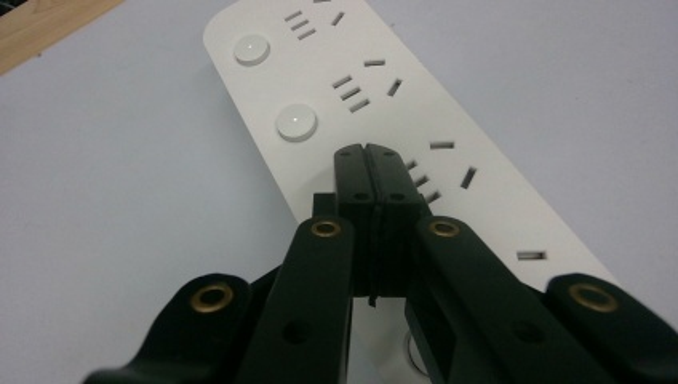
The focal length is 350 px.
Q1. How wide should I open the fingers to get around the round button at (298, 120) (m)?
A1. 0.014 m

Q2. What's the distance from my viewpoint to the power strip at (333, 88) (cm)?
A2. 12.9 cm

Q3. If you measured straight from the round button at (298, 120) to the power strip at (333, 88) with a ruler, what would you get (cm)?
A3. 1.9 cm

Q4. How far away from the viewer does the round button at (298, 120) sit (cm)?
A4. 12.4 cm

